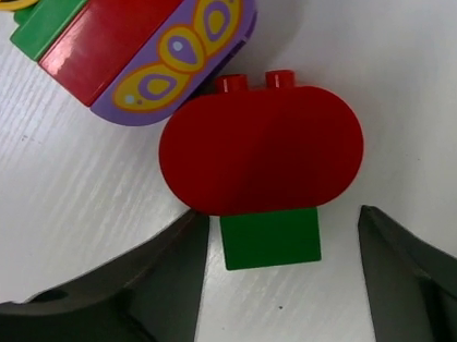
How far does the TCP still need to travel forward to reach the level of the green brick seen at column 40, row 26?
a) 3.9 cm b) 2.6 cm c) 8.9 cm d) 5.9 cm
b

does the tool need to go right to center on the green brick seen at column 40, row 26
a) Yes b) No
b

